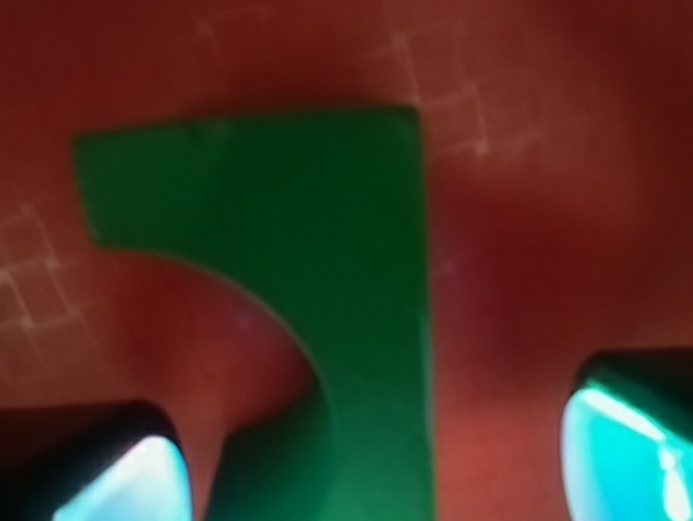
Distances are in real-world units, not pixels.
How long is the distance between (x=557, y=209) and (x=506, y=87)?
0.066 ft

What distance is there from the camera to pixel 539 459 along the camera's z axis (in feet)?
0.29

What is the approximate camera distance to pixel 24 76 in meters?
0.07

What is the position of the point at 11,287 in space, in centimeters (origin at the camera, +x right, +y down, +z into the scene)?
(-5.2, 0.4, 7.7)

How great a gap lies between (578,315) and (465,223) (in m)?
0.03

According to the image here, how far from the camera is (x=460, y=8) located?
0.07 m

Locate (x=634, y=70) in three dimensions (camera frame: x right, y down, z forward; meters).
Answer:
(0.041, -0.027, 0.067)

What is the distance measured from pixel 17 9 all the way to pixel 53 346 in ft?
0.16

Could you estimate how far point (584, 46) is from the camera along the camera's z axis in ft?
0.22

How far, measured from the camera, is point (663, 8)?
2.55 inches

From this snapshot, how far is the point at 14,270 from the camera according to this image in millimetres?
77

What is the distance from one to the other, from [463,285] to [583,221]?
21mm

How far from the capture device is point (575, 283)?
0.08 meters

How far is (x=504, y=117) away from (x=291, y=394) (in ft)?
0.18

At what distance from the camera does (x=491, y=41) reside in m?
0.07

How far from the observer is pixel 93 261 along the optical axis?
0.250 feet

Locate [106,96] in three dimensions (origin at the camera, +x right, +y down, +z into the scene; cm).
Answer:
(-3.3, -2.3, 6.9)

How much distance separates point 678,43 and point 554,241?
34mm
